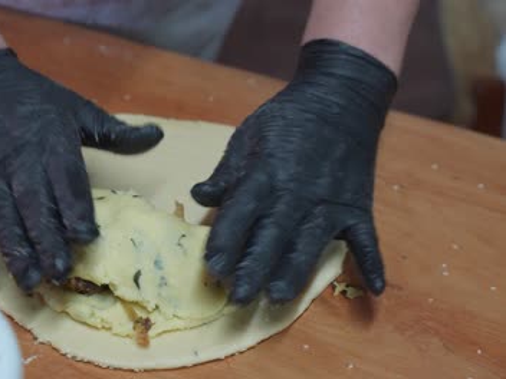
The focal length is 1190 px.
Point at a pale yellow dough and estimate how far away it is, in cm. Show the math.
Location: (178, 267)
Edge pixels: (61, 351), (230, 132)
Size in the image = sqrt((230 - 61)^2 + (351 - 132)^2) = 277 px
Actual size: about 19.7 cm
Distance from the camera = focal length * actual size / size in the image = 1190 * 19.7 / 277 = 84.6 cm
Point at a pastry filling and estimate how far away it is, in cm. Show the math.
Location: (138, 273)
Edge pixels: (42, 284), (223, 290)
Size in the image = sqrt((223 - 42)^2 + (290 - 284)^2) = 181 px
Actual size: about 12.8 cm
Distance from the camera = focal length * actual size / size in the image = 1190 * 12.8 / 181 = 84.2 cm
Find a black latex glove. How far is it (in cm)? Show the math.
Location: (301, 175)
Edge pixels: (243, 302), (358, 49)
Size in the image = sqrt((358 - 243)^2 + (302 - 49)^2) = 278 px
Actual size: about 19.8 cm
Distance from the camera = focal length * actual size / size in the image = 1190 * 19.8 / 278 = 84.8 cm
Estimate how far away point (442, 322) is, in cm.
86.6
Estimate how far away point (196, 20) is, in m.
1.15
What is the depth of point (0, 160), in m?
0.84
